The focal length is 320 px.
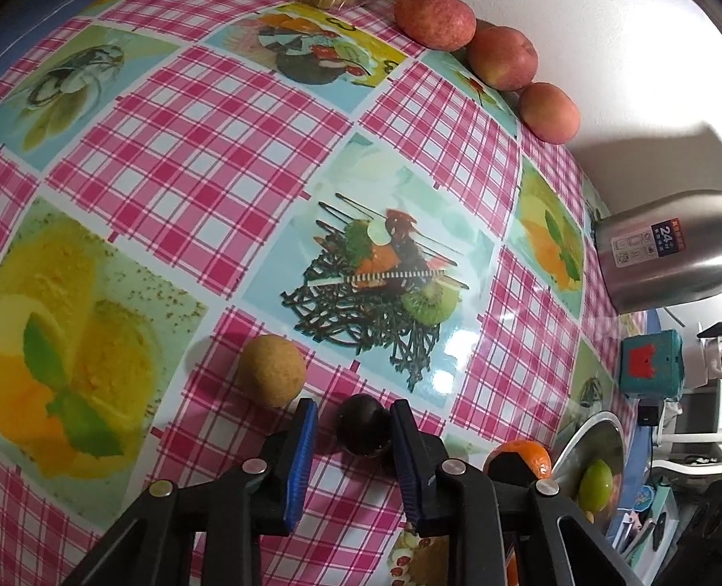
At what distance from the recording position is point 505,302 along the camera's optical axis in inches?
7.51

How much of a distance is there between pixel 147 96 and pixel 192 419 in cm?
16.9

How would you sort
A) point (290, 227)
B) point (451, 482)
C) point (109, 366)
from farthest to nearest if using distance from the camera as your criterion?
point (290, 227), point (109, 366), point (451, 482)

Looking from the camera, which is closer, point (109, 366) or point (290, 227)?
point (109, 366)

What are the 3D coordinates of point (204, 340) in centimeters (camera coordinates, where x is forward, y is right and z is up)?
(11.4, -6.3, -1.8)

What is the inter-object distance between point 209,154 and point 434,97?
17.3 cm

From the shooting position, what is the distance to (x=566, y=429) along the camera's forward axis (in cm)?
20.7

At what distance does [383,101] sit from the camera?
182 mm

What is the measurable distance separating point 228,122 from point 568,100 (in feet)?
1.088

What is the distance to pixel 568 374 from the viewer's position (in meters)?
0.216

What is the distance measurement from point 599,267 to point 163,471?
1.393 feet

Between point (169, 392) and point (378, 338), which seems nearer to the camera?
point (169, 392)

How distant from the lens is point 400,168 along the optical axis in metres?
0.174

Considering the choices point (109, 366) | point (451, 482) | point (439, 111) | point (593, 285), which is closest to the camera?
point (451, 482)

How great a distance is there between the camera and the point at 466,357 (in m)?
0.168

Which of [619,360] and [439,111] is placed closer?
[439,111]

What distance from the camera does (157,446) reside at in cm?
9.5

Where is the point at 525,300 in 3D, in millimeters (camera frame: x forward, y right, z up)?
(201, 116, -3)

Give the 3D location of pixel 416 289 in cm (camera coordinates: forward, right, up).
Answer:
(16.1, 2.8, 0.2)

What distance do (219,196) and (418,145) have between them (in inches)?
4.98

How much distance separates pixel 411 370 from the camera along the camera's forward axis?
0.496ft

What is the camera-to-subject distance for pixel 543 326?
208 mm

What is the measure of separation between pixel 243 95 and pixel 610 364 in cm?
41.5
